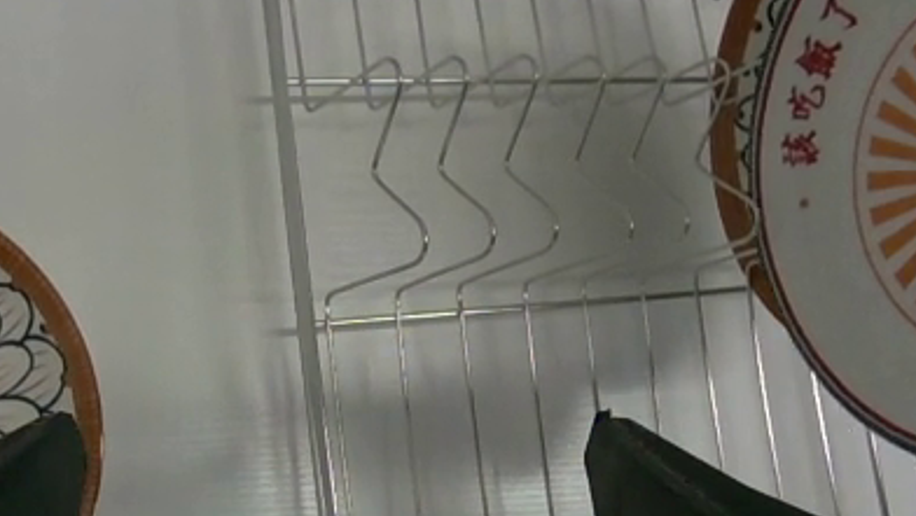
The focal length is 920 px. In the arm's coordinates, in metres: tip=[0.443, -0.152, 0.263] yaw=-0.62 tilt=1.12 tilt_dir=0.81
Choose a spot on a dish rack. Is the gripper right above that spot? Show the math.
Dish rack: at (494, 15)
Going straight down, the gripper lands at: (195, 497)
Error right in the image: about 0.138 m
Error up in the image: about 0.236 m
Image right, in the arm's axes = (cos(yaw), sin(yaw)) = (cos(-0.62), sin(-0.62)) = (0.814, -0.581)
Image up, in the arm's axes = (-sin(yaw), cos(yaw)) = (0.581, 0.814)
Move = error right * image right + error up * image up = 0.138 * (0.814, -0.581) + 0.236 * (0.581, 0.814) = (0.249, 0.112) m
New position = tip + move = (0.443, -0.152) + (0.249, 0.112) = (0.692, -0.040) m
Length of the move = sqrt(0.249^2 + 0.112^2) = 0.273 m
Lined up (within 0.02 m)? 0.273 >= 0.02, so no
